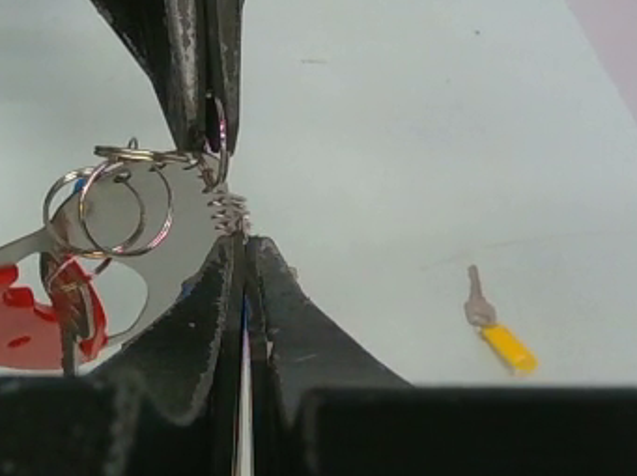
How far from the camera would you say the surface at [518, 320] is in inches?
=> 23.3 in
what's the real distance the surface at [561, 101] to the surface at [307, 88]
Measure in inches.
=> 11.6 in
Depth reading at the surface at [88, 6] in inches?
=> 21.7 in
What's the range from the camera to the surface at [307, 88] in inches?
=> 24.1 in
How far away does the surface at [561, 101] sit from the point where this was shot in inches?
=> 29.8 in
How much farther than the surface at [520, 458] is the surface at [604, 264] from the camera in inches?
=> 24.8 in
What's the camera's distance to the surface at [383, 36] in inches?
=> 27.0 in
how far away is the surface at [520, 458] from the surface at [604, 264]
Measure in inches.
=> 26.6 in
